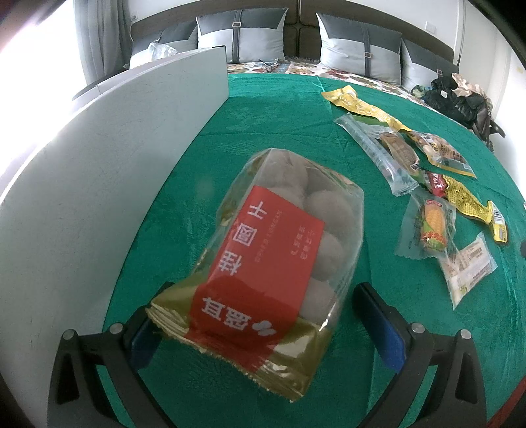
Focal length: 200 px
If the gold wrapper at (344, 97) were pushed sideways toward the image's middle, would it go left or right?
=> Left
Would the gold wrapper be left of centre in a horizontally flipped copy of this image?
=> Yes
